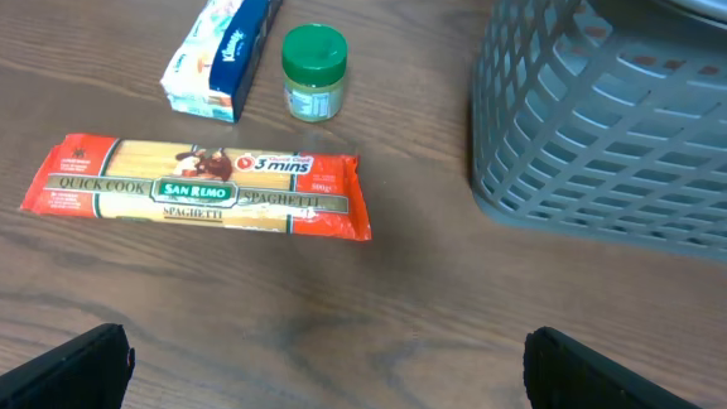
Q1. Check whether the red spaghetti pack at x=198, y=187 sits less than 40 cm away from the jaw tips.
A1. Yes

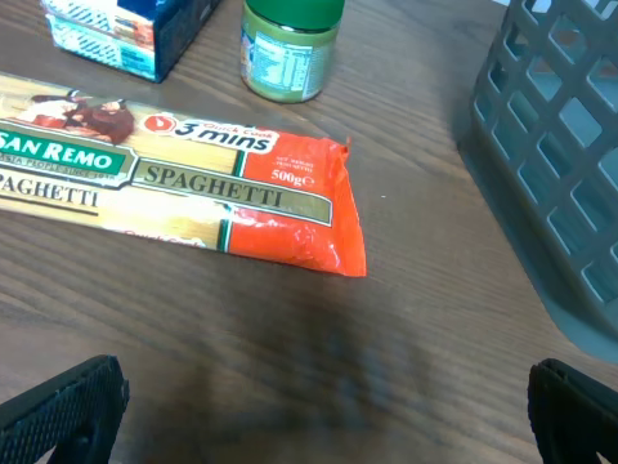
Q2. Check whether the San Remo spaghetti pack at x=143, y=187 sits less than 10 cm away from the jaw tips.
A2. No

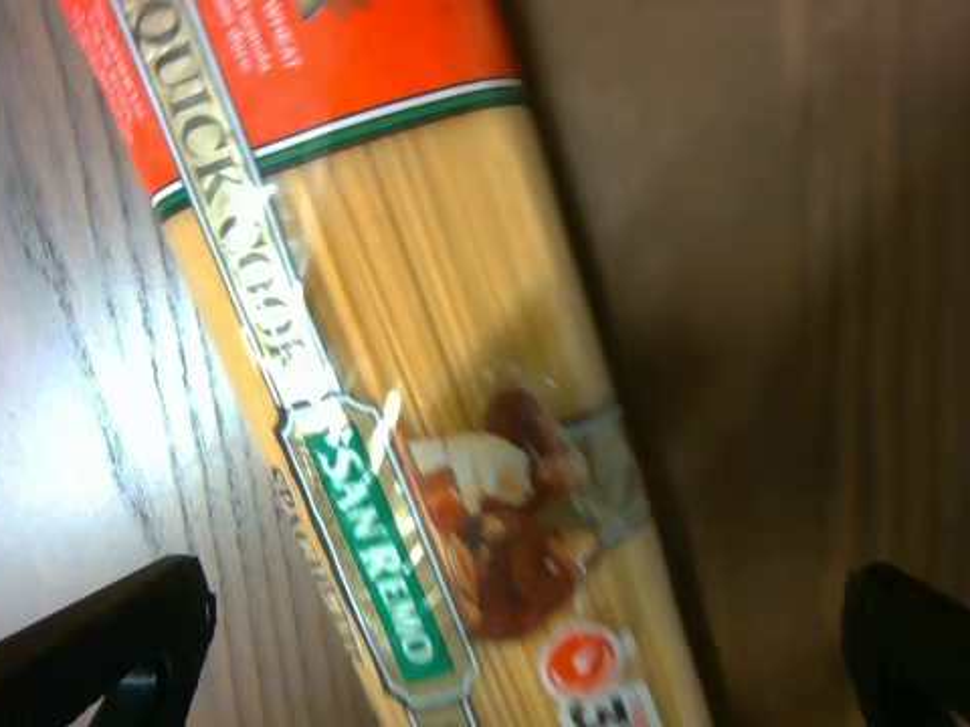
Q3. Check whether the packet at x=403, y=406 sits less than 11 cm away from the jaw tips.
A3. Yes

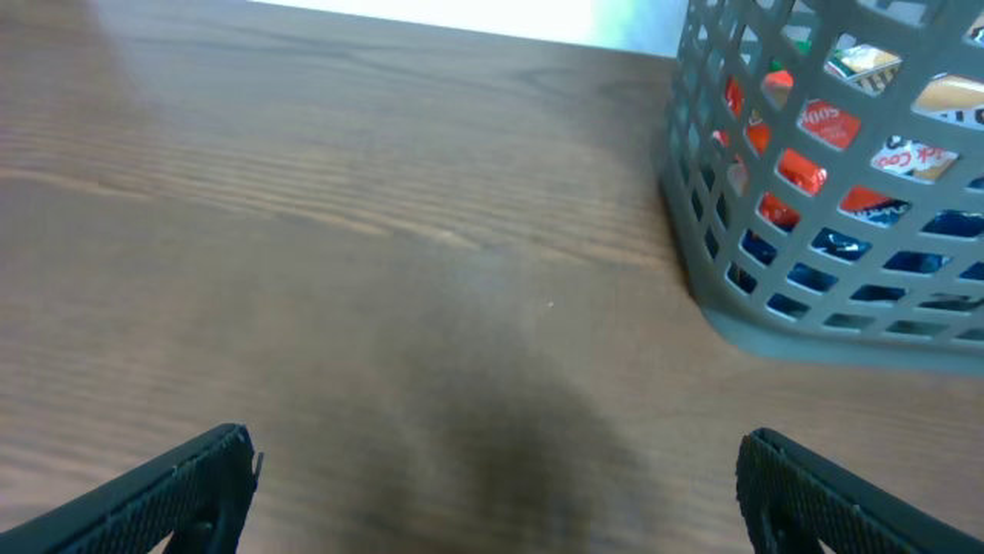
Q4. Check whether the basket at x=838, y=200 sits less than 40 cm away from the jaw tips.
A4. Yes

